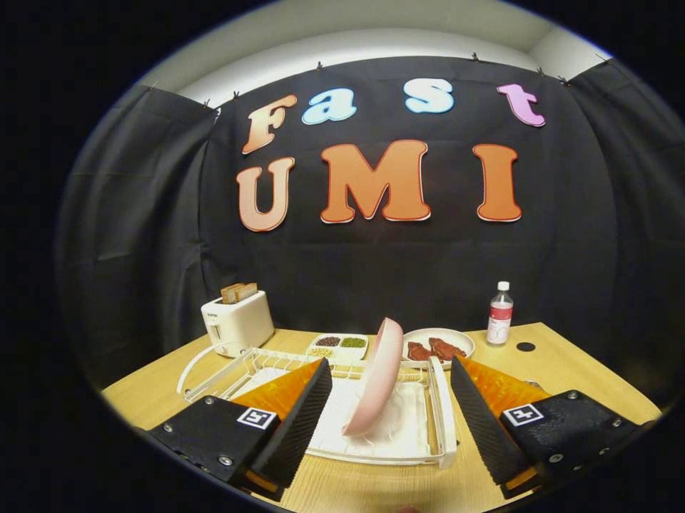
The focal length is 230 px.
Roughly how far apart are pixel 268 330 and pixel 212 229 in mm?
573

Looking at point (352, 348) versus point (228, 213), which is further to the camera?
point (228, 213)

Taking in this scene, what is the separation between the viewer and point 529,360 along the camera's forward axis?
34.4cm

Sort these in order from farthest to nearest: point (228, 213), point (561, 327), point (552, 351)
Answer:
1. point (228, 213)
2. point (561, 327)
3. point (552, 351)

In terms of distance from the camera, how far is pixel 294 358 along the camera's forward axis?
418mm

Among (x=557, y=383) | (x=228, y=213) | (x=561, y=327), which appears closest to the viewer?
(x=557, y=383)

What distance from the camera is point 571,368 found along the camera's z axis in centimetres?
25.0

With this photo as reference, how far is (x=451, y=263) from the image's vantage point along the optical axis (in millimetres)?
623

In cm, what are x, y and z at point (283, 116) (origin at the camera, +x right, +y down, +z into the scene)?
(-27.7, -65.6, 78.0)

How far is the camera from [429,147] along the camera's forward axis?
619mm

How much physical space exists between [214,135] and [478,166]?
3.934 feet

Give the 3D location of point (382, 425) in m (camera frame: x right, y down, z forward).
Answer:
(0.043, 0.290, 0.257)

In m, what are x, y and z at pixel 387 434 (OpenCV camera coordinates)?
(0.046, 0.292, 0.236)

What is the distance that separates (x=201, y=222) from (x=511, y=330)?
1.276 meters

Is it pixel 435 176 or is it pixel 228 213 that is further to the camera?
pixel 228 213

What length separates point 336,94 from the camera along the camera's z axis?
70.7 cm

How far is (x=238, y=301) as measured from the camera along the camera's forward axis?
21.93 inches

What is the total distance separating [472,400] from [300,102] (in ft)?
3.566

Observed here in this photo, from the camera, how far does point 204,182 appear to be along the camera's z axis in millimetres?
909

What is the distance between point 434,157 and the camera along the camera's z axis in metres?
0.617

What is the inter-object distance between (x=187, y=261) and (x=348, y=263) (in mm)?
716

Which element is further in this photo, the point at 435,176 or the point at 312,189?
the point at 312,189

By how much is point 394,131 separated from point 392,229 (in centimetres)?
38.3
